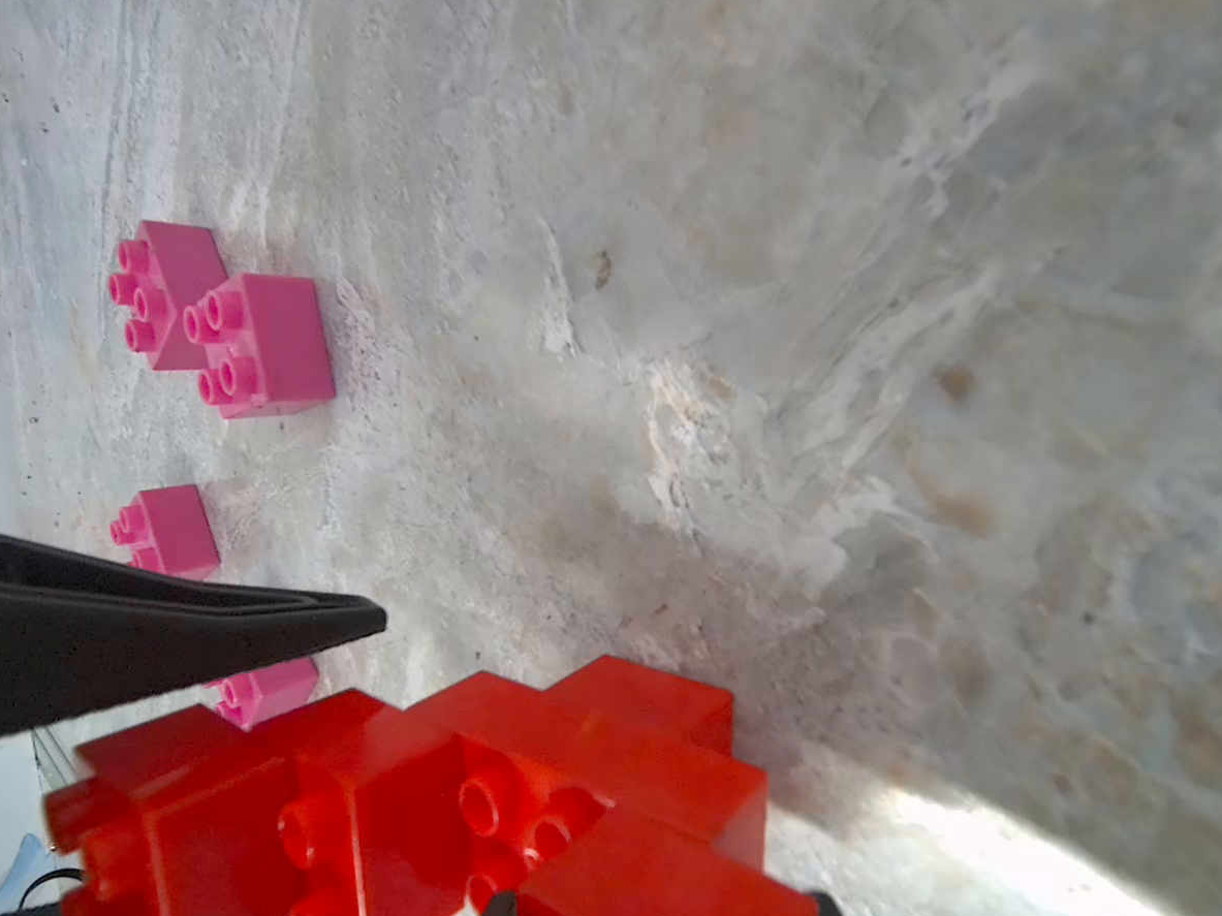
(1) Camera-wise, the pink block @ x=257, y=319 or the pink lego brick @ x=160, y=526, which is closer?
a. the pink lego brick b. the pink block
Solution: b
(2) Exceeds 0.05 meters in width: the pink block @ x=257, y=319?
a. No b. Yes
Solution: a
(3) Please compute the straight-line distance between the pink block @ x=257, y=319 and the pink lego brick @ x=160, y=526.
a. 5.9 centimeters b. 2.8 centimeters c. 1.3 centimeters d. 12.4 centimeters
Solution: d
